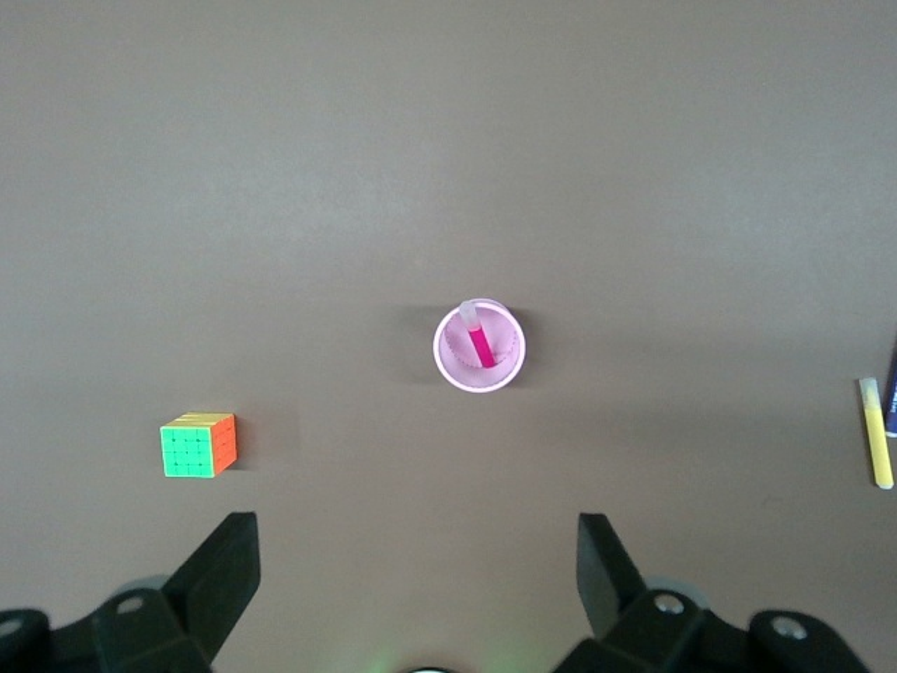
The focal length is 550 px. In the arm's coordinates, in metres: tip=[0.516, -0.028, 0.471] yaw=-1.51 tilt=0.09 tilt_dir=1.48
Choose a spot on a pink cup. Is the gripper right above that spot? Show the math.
Pink cup: pixel (456, 368)
Where the gripper would land: (480, 366)
Error right in the image ≈ -0.025 m
Error up in the image ≈ 0.003 m
Image right, in the arm's axes = (cos(yaw), sin(yaw)) = (cos(-1.51), sin(-1.51)) = (0.061, -0.998)
Image up, in the arm's axes = (-sin(yaw), cos(yaw)) = (0.998, 0.061)
Move = error right · image right + error up · image up = -0.025 · (0.061, -0.998) + 0.003 · (0.998, 0.061) = (0.001, 0.025) m
Goal = tip + move = (0.516, -0.028) + (0.001, 0.025) = (0.517, -0.003) m
Distance to move = √(0.001² + 0.025²) = 0.025 m
Lined up (within 0.02 m)? 0.025 ≥ 0.02, so no
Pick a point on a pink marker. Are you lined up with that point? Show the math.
Pink marker: pixel (468, 311)
Where the gripper would land: (480, 366)
Error right in the image ≈ -0.006 m
Error up in the image ≈ 0.063 m
Image right, in the arm's axes = (cos(yaw), sin(yaw)) = (cos(-1.51), sin(-1.51)) = (0.061, -0.998)
Image up, in the arm's axes = (-sin(yaw), cos(yaw)) = (0.998, 0.061)
Move = error right · image right + error up · image up = -0.006 · (0.061, -0.998) + 0.063 · (0.998, 0.061) = (0.063, 0.010) m
Goal = tip + move = (0.516, -0.028) + (0.063, 0.010) = (0.579, -0.018) m
Distance to move = √(0.063² + 0.010²) = 0.064 m
Lined up (within 0.02 m)? 0.064 ≥ 0.02, so no
